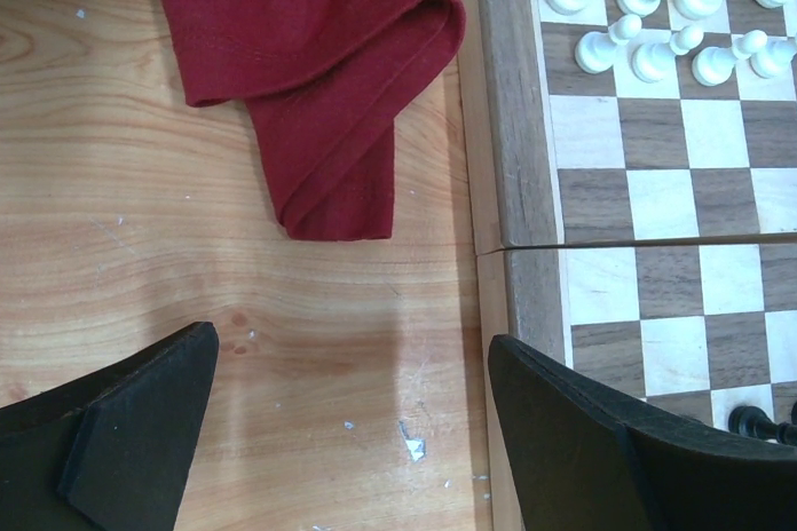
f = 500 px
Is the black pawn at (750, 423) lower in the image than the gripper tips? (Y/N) Y.
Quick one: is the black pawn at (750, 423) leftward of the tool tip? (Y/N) N.
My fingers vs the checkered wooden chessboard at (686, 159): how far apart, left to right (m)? right by 0.135
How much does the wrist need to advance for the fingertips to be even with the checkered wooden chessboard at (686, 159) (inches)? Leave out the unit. 3.4
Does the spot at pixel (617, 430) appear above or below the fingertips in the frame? Below.
